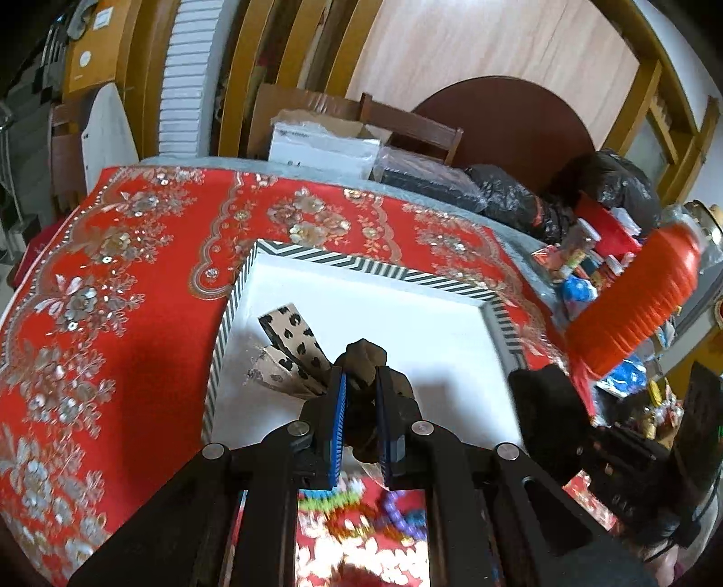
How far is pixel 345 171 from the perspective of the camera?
24.42 inches

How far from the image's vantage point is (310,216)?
41.5 cm

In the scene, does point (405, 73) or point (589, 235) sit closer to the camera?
point (589, 235)

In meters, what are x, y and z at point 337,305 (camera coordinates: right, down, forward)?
(-0.027, 0.003, 0.306)

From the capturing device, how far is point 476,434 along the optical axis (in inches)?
9.85

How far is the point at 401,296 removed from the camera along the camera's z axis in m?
0.35

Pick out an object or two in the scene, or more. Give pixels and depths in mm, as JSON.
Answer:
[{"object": "striped tray", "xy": [495, 316], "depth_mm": 363}, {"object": "leopard-print bow", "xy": [289, 343], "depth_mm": 142}]

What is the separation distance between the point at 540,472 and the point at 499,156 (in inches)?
52.43

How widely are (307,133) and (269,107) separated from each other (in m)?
0.38

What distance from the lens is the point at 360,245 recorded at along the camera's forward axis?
15.88 inches

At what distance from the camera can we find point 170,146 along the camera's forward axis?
2.508 feet

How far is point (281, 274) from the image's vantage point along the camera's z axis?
30.8 cm

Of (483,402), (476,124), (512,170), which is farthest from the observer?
(512,170)

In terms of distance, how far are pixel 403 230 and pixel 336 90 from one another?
686 millimetres

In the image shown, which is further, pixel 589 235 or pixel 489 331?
pixel 589 235

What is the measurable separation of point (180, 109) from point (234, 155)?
1.020ft

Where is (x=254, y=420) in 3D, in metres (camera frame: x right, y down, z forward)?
(-0.086, 0.094, 0.197)

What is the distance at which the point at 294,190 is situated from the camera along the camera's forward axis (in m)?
0.45
